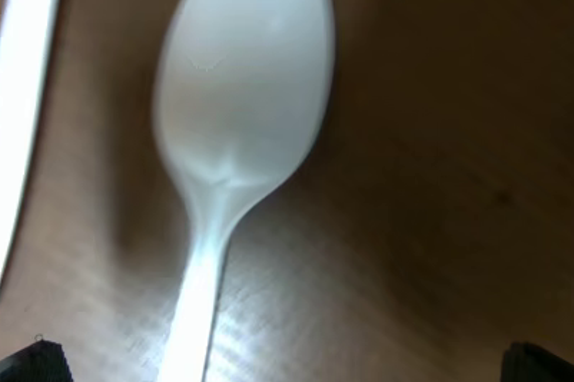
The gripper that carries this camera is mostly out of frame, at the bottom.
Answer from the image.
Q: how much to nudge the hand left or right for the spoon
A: 0.7 cm left
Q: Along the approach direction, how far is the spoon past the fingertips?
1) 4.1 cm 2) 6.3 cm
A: 1
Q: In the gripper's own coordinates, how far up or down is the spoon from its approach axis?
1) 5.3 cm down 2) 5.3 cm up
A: 2
